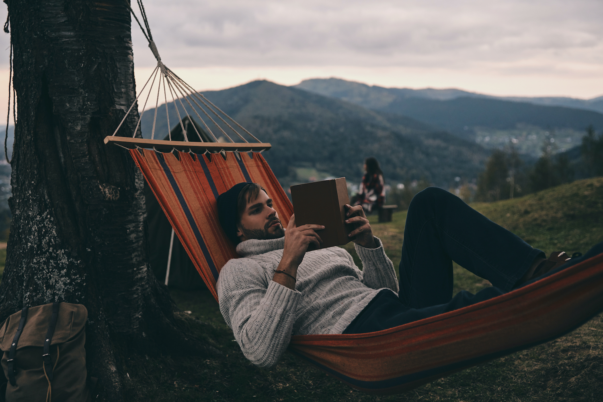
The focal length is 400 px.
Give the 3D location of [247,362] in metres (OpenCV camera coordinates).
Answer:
(-0.32, 0.94, 2.36)

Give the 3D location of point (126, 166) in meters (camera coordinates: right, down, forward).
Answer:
(-0.89, -0.18, 2.05)

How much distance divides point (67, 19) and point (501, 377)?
9.30ft

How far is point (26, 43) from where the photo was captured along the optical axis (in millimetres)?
1910

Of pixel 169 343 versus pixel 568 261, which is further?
pixel 169 343

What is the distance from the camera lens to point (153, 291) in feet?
7.43

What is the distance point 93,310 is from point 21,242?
48cm

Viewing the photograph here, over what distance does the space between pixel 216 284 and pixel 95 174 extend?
0.80 m

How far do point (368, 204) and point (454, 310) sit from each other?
7455 mm

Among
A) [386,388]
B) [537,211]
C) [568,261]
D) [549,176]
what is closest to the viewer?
[568,261]

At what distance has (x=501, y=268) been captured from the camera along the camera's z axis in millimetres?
1460

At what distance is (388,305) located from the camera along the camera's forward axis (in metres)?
1.67

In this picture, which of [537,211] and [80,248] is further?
[537,211]

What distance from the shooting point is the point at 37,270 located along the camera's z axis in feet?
6.22

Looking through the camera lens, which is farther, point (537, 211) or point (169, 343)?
point (537, 211)

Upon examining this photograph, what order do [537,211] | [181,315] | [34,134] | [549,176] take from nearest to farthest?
[34,134] < [181,315] < [537,211] < [549,176]

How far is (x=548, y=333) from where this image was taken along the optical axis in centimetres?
115

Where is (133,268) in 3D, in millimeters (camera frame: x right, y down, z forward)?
(-867, 350, 2078)

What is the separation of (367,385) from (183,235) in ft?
3.43

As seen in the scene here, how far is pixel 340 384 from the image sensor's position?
7.38ft

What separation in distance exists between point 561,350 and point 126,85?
9.18ft

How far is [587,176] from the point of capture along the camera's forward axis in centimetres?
4134

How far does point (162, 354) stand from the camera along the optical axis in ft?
7.13
